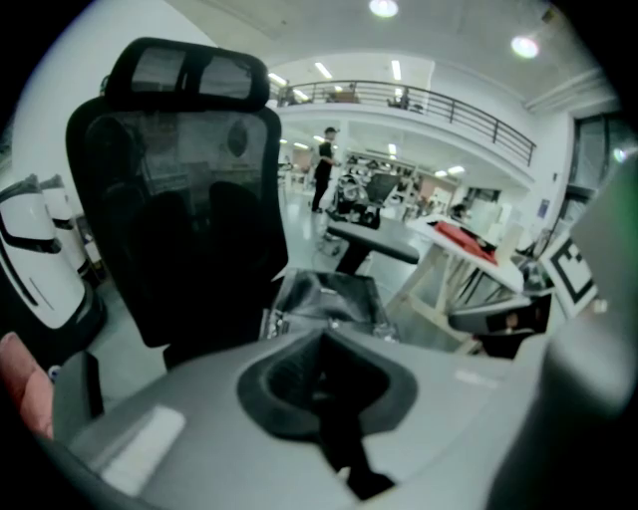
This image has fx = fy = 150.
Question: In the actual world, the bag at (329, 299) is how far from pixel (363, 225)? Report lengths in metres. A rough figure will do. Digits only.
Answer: 1.2

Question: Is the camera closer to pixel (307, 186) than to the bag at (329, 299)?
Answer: No.

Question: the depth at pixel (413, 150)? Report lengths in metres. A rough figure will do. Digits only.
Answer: 3.3

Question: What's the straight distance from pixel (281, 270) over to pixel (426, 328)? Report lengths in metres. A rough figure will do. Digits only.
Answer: 1.2

